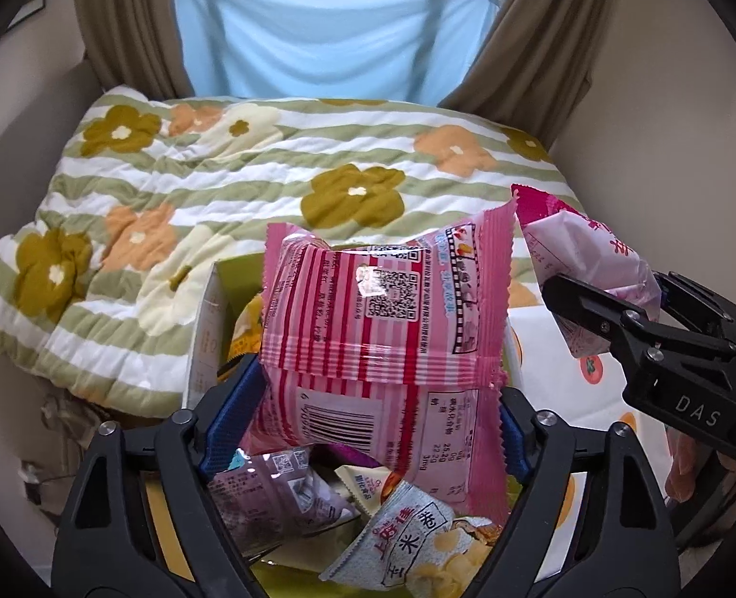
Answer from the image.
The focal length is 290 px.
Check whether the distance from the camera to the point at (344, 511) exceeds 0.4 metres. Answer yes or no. No.
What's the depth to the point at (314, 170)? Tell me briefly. Estimated at 0.73 metres.
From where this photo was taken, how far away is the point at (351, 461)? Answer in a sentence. The depth is 0.21 metres.
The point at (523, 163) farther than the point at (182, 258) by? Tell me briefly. Around 0.33 metres, I think.
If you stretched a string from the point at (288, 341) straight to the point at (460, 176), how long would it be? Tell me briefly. About 0.84 metres.
